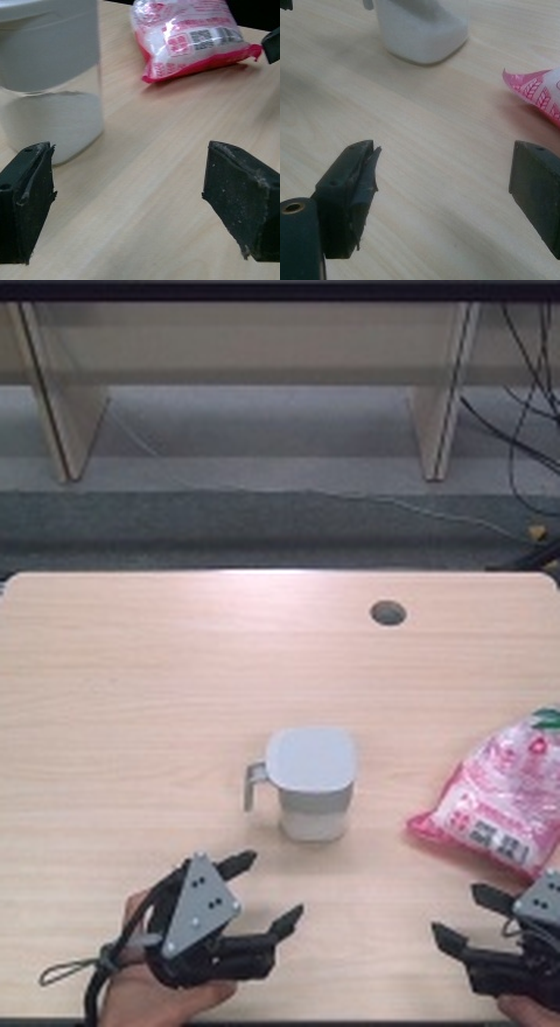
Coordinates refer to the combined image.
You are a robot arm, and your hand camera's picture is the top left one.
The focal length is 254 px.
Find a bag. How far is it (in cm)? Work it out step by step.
Position in the image: (189, 37)
Opposite edges: (139, 43), (234, 23)
Size in pixels = √((234 - 139)² + (43 - 23)²) = 97 px
Actual size ≈ 10.7 cm
Depth = focal length · actual size / size in pixels = 254 · 10.7 / 97 = 28.0 cm
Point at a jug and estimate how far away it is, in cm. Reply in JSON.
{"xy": [37, 70], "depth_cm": 13.9}
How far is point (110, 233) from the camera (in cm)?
15.2
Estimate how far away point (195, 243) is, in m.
0.146
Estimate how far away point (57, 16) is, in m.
0.131
